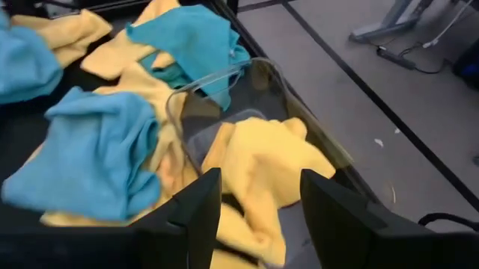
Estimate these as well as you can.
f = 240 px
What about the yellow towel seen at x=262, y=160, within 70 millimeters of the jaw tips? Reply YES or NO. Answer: NO
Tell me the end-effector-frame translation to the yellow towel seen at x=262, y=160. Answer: 13 millimeters right, 66 millimeters down, 152 millimeters forward
